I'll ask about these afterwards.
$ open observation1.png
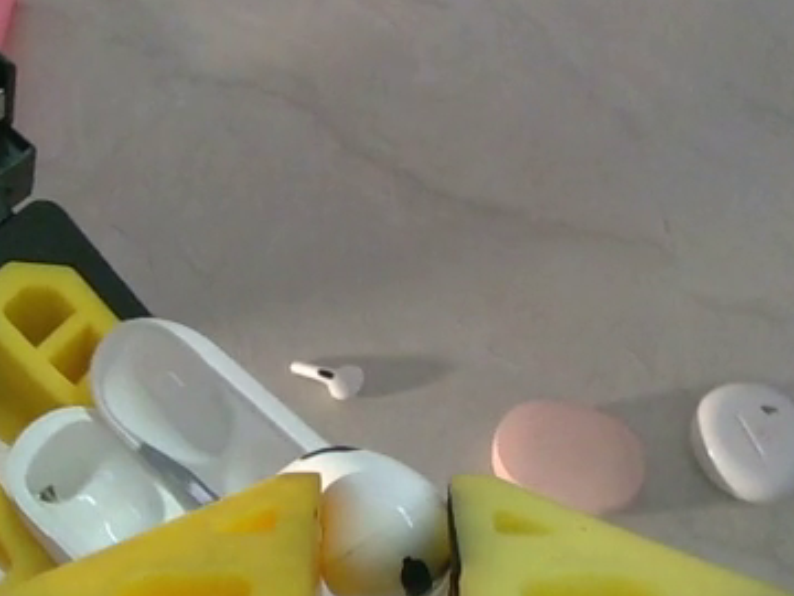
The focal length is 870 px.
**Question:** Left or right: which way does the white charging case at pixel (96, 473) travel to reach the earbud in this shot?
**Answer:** right

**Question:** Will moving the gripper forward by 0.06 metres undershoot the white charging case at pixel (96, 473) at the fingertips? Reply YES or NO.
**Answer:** NO

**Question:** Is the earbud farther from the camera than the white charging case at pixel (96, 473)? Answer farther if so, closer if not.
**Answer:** farther

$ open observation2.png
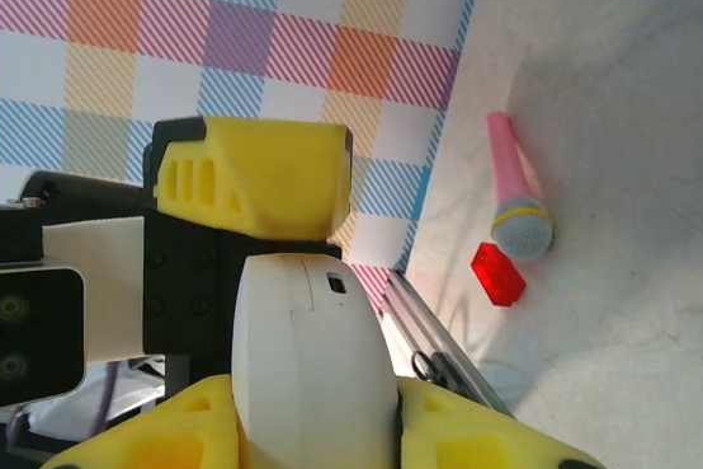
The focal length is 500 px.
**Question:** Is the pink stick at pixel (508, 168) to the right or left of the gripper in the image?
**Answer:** right

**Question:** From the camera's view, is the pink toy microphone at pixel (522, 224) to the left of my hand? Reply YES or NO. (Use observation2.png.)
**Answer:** NO

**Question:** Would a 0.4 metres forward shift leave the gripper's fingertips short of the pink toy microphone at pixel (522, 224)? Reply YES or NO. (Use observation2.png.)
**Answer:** NO

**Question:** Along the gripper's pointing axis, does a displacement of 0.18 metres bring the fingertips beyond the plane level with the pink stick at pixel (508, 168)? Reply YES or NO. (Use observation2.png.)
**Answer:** NO

